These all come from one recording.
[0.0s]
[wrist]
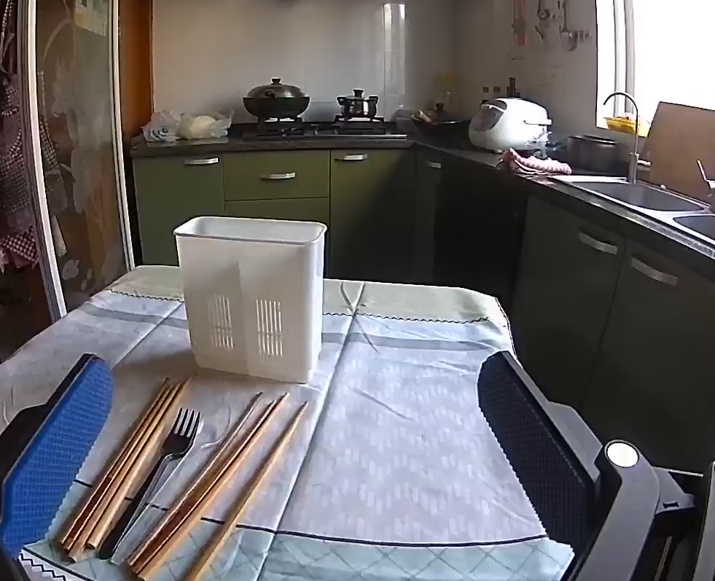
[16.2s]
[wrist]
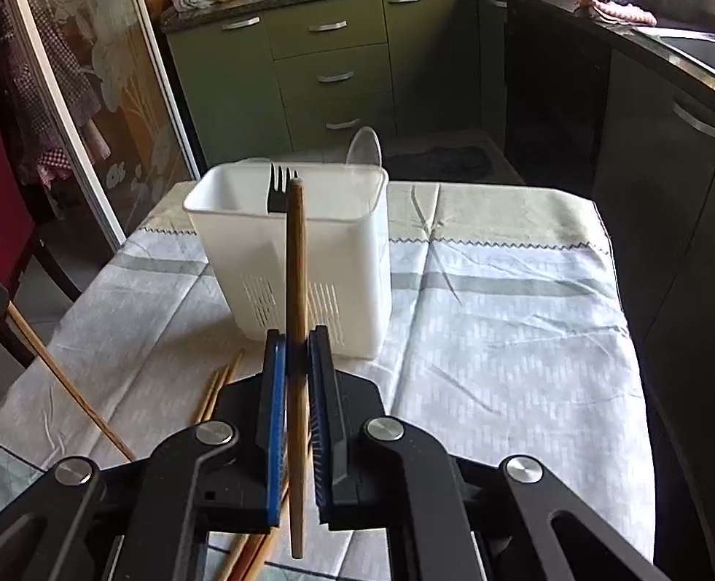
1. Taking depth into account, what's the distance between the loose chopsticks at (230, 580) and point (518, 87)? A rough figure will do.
1598 millimetres
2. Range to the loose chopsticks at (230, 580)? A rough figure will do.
258 millimetres
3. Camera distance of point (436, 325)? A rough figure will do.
405 millimetres
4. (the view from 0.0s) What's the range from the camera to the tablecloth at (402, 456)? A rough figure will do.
371 millimetres
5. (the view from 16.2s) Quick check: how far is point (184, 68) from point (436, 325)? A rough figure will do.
1638 millimetres
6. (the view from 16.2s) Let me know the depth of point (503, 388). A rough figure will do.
353 millimetres
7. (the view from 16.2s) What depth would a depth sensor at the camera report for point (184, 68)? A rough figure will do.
1539 millimetres
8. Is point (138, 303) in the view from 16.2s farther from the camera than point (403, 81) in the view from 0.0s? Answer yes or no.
no
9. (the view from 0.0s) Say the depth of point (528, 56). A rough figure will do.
1804 millimetres
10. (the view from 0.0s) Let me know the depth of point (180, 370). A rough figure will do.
462 millimetres
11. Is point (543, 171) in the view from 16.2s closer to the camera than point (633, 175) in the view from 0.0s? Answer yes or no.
no
